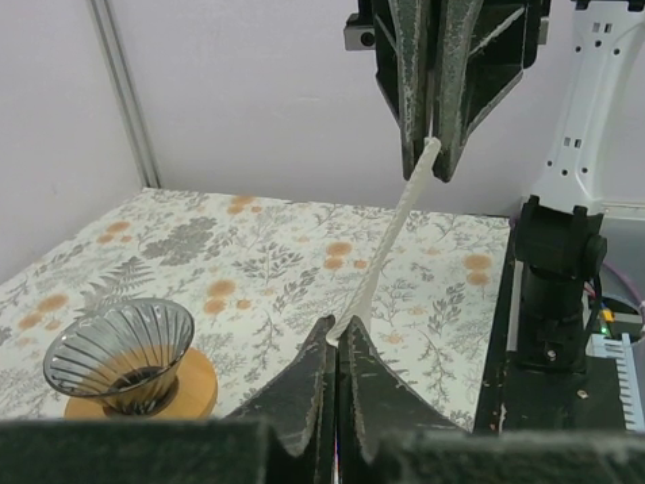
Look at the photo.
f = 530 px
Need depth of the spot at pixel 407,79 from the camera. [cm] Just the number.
15.5
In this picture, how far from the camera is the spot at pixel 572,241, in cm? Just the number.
51.4
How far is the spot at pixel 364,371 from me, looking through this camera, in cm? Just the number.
10.1
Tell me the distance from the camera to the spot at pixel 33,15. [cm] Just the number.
83.3
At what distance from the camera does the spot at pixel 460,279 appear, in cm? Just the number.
69.6
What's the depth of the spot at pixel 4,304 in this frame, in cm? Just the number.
75.8
